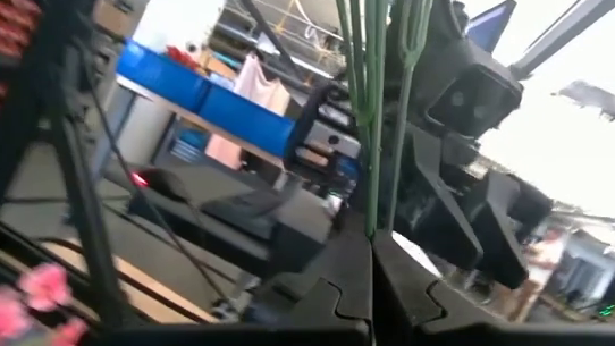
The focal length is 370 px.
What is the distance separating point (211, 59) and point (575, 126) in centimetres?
413.2

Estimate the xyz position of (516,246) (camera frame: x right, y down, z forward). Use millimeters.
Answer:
(106, 37, 175)

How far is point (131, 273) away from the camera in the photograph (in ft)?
1.793

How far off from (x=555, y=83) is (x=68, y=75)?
11.763 feet

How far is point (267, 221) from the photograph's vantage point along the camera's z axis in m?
0.796

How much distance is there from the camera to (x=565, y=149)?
11.288ft

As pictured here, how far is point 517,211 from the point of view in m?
0.253

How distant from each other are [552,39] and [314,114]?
2435 mm

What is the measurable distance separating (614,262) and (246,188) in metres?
4.002

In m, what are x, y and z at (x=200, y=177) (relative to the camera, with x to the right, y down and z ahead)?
(-0.274, 0.013, 0.971)

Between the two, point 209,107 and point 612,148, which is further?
point 612,148

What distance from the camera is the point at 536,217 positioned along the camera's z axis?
249 mm

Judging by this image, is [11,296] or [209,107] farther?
[209,107]

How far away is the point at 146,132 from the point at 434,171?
286.8 cm

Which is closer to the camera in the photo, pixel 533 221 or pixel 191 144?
pixel 533 221

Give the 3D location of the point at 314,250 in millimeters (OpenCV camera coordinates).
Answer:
(15, 148, 697)

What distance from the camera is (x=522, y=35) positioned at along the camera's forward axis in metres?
2.451

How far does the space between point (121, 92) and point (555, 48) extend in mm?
2661

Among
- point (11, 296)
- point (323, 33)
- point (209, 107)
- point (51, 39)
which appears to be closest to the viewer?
point (11, 296)

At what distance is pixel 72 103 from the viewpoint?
40.9 centimetres

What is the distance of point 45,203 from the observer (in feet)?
8.168

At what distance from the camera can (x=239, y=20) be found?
4732 mm

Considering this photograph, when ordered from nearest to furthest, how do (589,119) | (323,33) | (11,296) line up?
(11,296)
(589,119)
(323,33)
